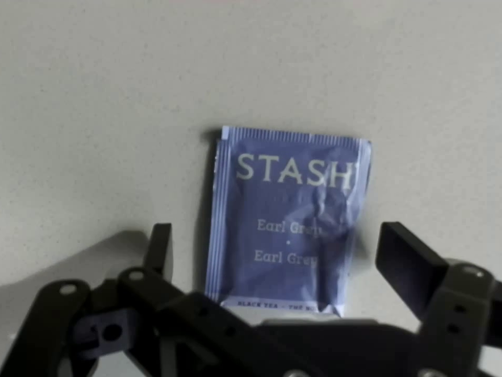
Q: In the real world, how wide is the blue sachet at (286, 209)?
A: 6.1cm
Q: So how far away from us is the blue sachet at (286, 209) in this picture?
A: 16.1cm
